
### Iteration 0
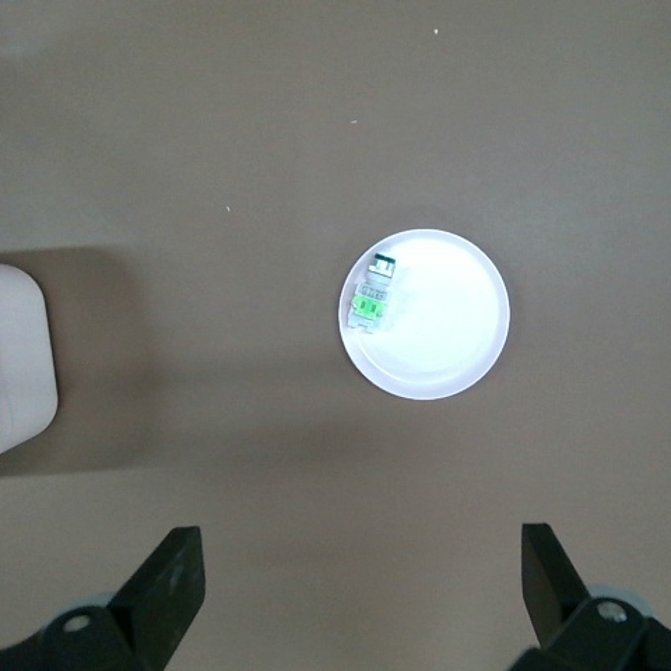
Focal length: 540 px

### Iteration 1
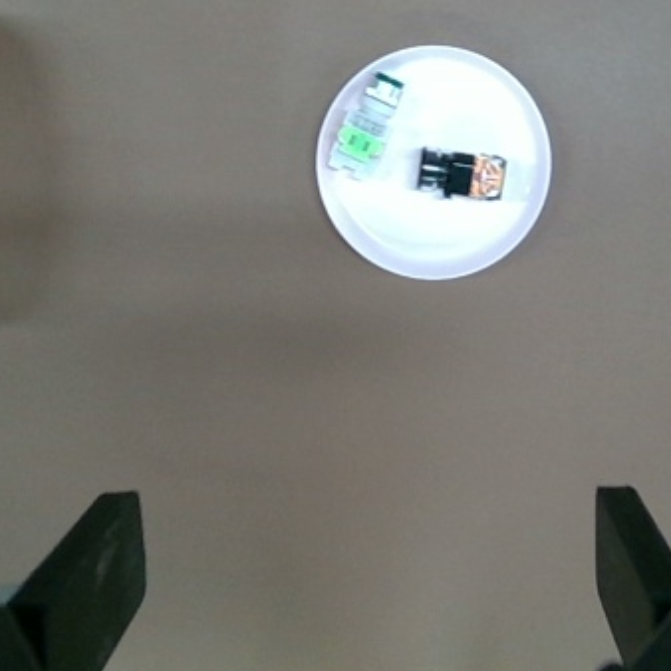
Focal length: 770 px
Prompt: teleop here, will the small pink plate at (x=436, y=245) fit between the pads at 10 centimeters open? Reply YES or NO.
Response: NO.

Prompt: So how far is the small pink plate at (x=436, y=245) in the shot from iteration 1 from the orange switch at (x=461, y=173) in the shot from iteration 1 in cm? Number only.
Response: 6.3

